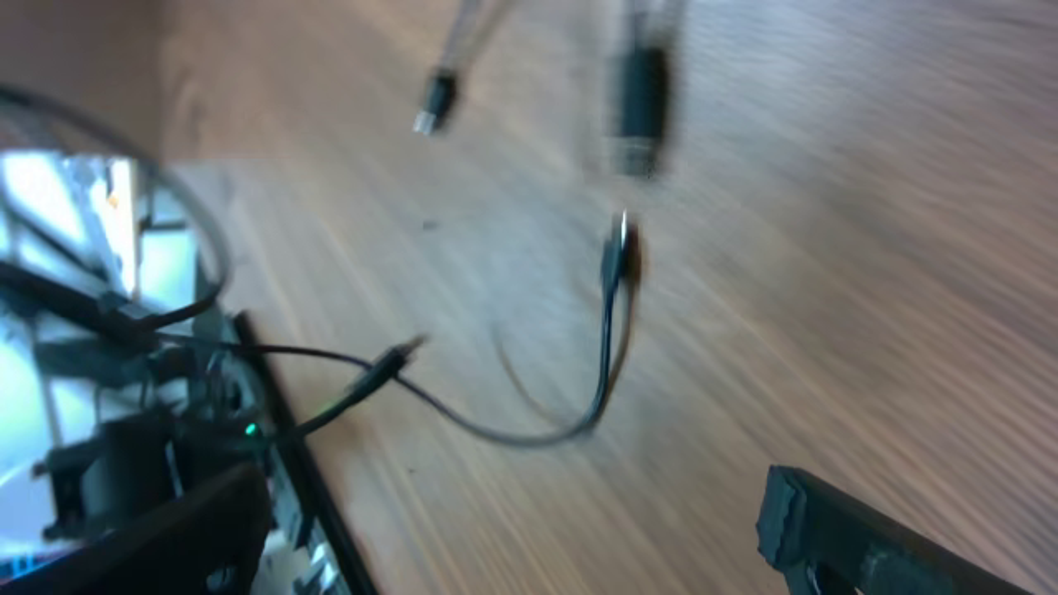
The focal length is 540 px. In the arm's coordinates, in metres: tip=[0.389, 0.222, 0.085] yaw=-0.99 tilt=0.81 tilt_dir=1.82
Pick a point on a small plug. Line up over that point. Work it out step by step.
Small plug: at (438, 101)
Where the gripper would land: (751, 368)
Gap right in the picture ≈ -0.160 m
Gap up in the picture ≈ 0.095 m
Picture right, in the arm's axes = (cos(yaw), sin(yaw)) = (cos(-0.99), sin(-0.99)) = (0.549, -0.836)
Picture up, in the arm's axes = (-sin(yaw), cos(yaw)) = (0.836, 0.549)
Move = gap right × picture right + gap up × picture up = -0.160 × (0.549, -0.836) + 0.095 × (0.836, 0.549) = (-0.008, 0.186) m
New position = tip + move = (0.389, 0.222) + (-0.008, 0.186) = (0.381, 0.408) m
Length of the move = √((-0.008)² + 0.186²) = 0.186 m
Lined up before the move (within 0.02 m)? 0.186 ≥ 0.02, so no
